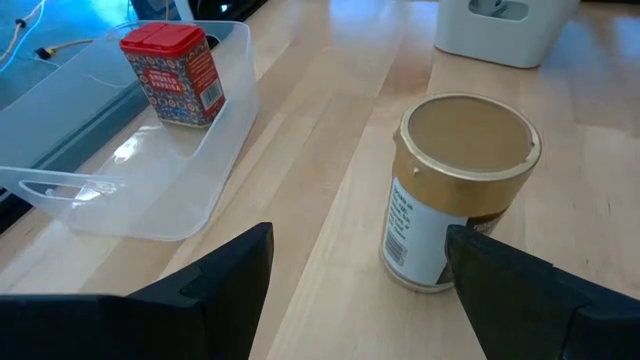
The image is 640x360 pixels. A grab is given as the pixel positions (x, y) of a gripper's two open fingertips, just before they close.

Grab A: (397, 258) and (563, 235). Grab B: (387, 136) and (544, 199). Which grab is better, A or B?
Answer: B

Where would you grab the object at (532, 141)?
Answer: [[374, 155], [538, 207]]

